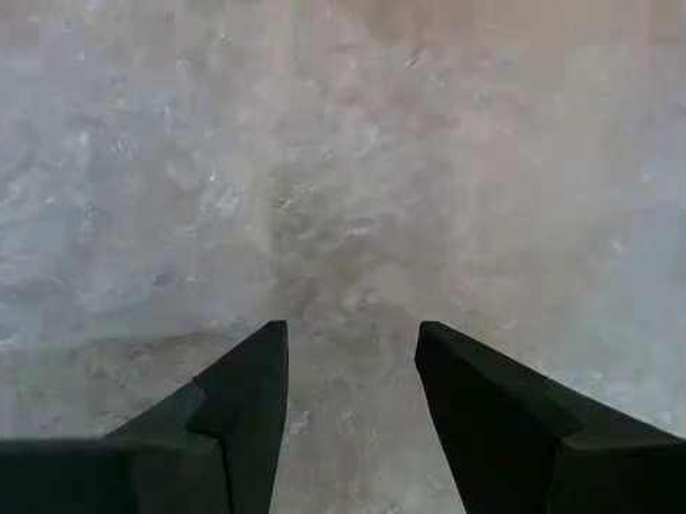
**How far from the camera would you say the surface at column 36, row 336 is?**
10.6 cm

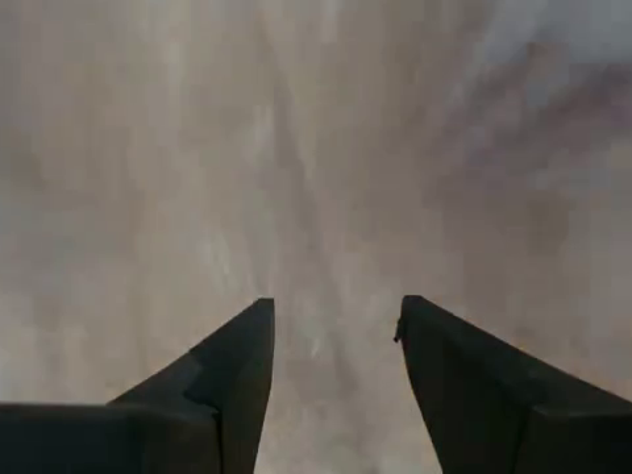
**How far from the camera would you say the surface at column 364, row 238 is?**
18.2 cm

